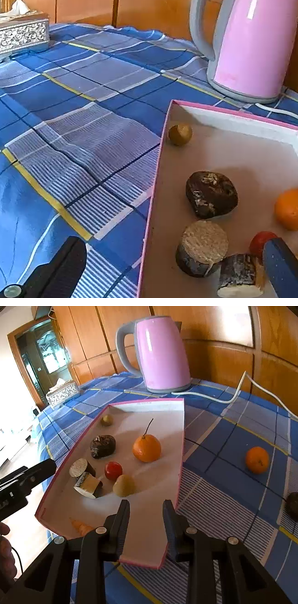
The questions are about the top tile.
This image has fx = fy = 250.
object width the dark lumpy fruit near [211, 193] = 1.7 in
range the pink kettle near [252, 30] to the silver tissue box near [13, 36] = 19.9 in
